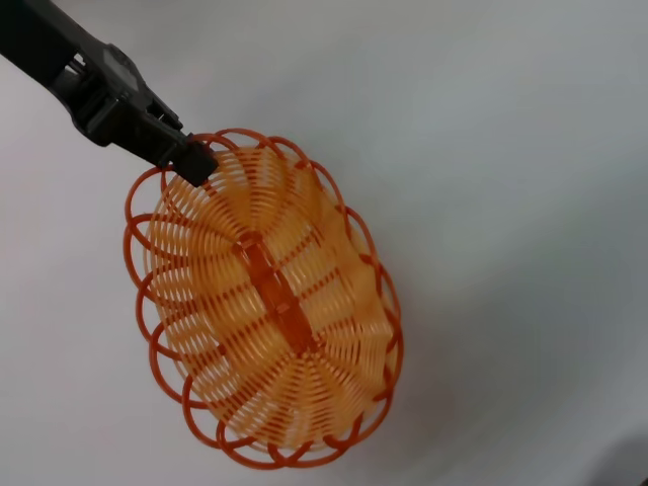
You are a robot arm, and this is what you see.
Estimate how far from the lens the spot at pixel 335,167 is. about 14.7 inches
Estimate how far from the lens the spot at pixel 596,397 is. about 12.7 inches
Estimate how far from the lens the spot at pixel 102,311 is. about 15.4 inches
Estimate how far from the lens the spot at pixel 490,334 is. about 13.4 inches
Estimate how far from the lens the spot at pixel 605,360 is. about 12.8 inches
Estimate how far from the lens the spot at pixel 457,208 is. about 14.0 inches
